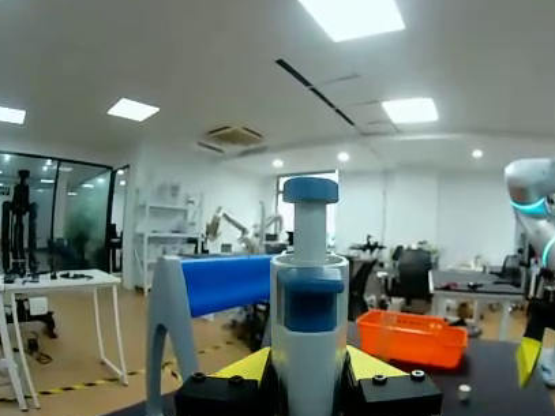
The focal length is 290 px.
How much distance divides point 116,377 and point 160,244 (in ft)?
10.559

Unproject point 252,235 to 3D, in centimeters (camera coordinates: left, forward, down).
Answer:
(27.7, 325.8, 30.5)

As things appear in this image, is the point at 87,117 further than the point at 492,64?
Yes

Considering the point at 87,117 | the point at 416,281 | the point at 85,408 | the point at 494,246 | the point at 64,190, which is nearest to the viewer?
the point at 85,408

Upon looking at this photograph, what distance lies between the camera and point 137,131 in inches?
167.91

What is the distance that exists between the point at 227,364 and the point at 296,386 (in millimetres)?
2347

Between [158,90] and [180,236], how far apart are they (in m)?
2.718

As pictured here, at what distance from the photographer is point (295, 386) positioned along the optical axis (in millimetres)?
70

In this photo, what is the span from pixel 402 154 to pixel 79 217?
20.274ft

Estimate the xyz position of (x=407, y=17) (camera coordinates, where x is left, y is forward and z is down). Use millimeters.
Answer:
(-876, 1617, -1429)

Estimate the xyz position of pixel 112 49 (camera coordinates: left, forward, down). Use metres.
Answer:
(1.557, 2.086, -1.510)

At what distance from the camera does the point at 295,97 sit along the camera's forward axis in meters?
3.185

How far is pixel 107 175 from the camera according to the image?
5297mm

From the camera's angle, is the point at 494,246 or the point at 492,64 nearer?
the point at 492,64

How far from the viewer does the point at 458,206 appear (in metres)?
4.609

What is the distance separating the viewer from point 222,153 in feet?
17.162

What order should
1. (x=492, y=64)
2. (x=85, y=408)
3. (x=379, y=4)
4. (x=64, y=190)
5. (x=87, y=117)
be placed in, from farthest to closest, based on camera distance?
(x=64, y=190) > (x=87, y=117) > (x=492, y=64) > (x=379, y=4) > (x=85, y=408)

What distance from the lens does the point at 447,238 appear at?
4647 millimetres

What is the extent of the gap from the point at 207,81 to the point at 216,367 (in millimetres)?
2757

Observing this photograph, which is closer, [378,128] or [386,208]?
[378,128]

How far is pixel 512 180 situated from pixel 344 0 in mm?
1647

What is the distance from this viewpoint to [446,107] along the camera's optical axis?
282.4 cm

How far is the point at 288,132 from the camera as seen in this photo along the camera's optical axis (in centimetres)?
440.8
